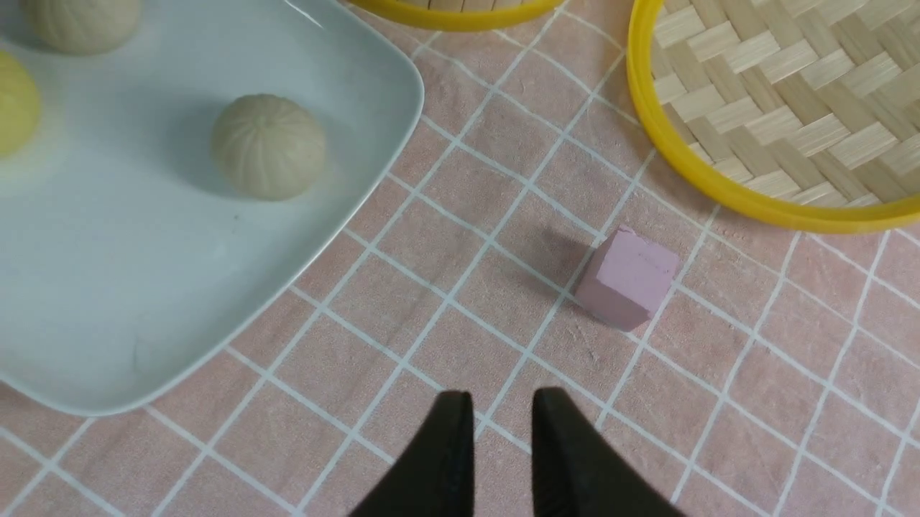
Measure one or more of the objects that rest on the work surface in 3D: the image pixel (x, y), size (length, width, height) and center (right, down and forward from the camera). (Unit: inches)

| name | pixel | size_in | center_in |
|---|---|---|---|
| pink cube | [625, 282] | [1.5, 1.5, 1.3] | [3.2, 0.5, 12.9] |

